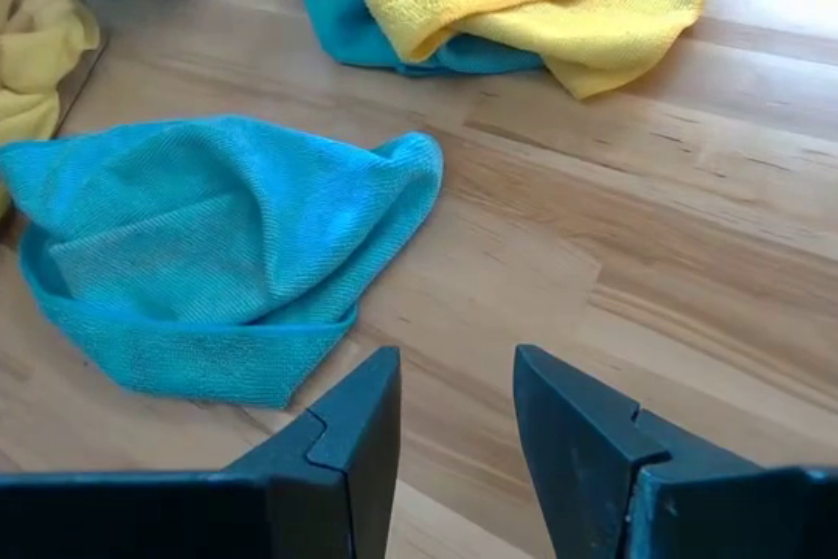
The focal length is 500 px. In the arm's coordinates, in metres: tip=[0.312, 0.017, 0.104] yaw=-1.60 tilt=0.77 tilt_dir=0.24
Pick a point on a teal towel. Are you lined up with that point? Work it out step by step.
Teal towel: pixel (213, 247)
Spot straight below the gripper: (508, 422)
Gap right in the image ≈ -0.144 m
Gap up in the image ≈ 0.088 m
Image right, in the arm's axes = (cos(yaw), sin(yaw)) = (cos(-1.60), sin(-1.60)) = (-0.029, -1.000)
Image up, in the arm's axes = (-sin(yaw), cos(yaw)) = (1.000, -0.029)
Move = gap right × image right + gap up × image up = -0.144 × (-0.029, -1.000) + 0.088 × (1.000, -0.029) = (0.092, 0.141) m
Goal = tip + move = (0.312, 0.017) + (0.092, 0.141) = (0.404, 0.158) m
Length of the move = √(0.092² + 0.141²) = 0.168 m
Lined up (within 0.02 m)? 0.168 ≥ 0.02, so no
